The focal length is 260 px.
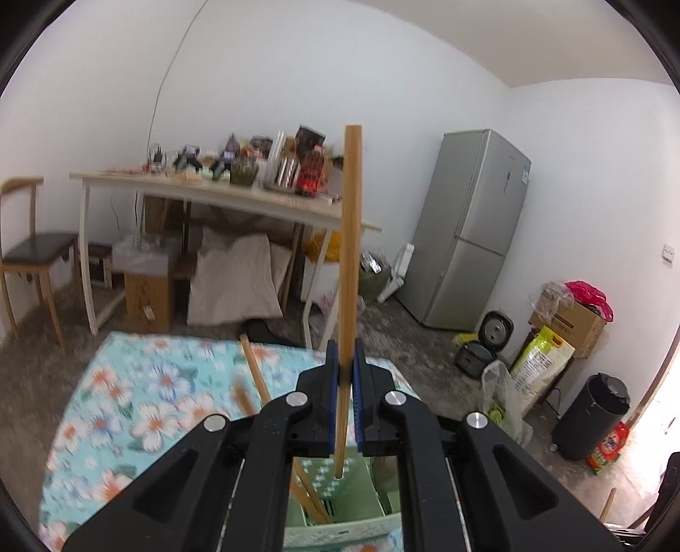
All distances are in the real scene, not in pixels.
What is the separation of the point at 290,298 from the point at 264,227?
1.688ft

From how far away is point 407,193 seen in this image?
6.882 ft

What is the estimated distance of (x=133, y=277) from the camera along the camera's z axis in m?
0.86

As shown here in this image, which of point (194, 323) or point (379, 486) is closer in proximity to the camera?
point (379, 486)

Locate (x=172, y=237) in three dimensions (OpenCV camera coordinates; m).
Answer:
(-0.834, -0.242, 1.094)

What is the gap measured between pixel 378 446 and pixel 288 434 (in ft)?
0.09

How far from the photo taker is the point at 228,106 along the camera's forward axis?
5.027 feet

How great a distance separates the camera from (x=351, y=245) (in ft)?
0.26

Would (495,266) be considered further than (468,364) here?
Yes

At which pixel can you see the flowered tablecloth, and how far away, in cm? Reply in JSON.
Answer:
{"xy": [140, 408], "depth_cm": 22.8}

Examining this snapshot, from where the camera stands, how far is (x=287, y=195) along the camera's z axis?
1.11 m

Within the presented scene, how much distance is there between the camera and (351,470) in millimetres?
181

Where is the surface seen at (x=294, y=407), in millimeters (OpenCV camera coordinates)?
(-14, 38, 74)

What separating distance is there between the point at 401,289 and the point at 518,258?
107.9 cm

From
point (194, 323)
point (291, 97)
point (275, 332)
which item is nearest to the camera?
point (194, 323)

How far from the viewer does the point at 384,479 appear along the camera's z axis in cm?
14.9

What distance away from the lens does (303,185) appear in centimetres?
116.3

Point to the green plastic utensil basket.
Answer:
[340, 501]

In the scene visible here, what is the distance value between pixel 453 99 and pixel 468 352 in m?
2.21
